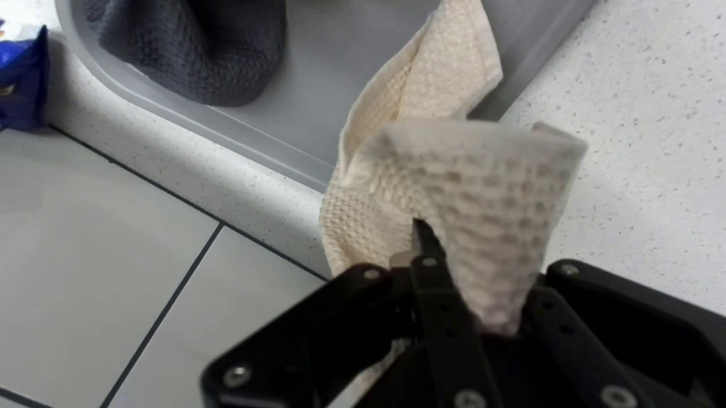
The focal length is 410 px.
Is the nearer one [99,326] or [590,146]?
[590,146]

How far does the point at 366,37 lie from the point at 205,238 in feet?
0.845

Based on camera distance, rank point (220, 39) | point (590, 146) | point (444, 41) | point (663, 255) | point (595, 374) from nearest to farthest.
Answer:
1. point (595, 374)
2. point (444, 41)
3. point (220, 39)
4. point (590, 146)
5. point (663, 255)

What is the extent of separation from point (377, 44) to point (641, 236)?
260 millimetres

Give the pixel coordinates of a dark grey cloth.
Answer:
(198, 51)

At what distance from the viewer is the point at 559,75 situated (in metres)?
0.265

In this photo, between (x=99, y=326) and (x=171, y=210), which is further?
(x=171, y=210)

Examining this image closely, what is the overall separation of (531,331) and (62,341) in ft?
1.129

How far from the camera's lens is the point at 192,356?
347 mm

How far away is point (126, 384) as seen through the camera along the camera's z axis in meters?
0.311

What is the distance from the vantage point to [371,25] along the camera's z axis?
0.874 ft

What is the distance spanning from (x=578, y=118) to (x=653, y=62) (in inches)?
2.01

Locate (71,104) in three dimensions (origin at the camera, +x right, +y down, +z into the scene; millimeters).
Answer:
(-262, -84, 368)

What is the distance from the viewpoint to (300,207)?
15.55 inches

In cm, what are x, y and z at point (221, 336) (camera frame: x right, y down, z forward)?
(-13.0, 12.2, 37.0)

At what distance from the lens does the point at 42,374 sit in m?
0.289

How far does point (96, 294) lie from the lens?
33.4 cm

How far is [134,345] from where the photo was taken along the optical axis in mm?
328
